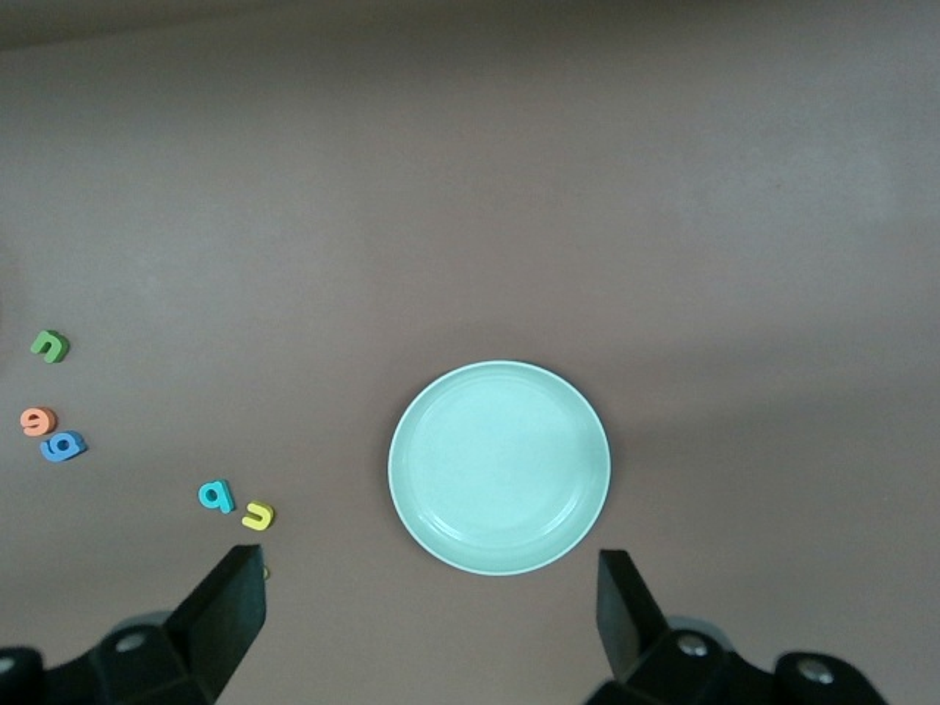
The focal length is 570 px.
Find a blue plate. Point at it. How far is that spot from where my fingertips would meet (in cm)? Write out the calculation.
Where the fingertips would meet: pixel (436, 561), depth ~ 16.4 cm
Blue plate: pixel (501, 454), depth ~ 52.9 cm
Forward = object depth - fingertip depth = 52.9 - 16.4 = 36.5 cm
Right of the fingertips ~ 3.7 cm
Down from the fingertips ~ 3.3 cm
Total distance = sqrt(forward**2 + right**2 + down**2) = sqrt(36.5**2 + 3.7**2 + 3.3**2) = 36.8 cm
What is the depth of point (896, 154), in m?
0.505
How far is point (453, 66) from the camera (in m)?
0.493
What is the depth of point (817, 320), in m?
0.520
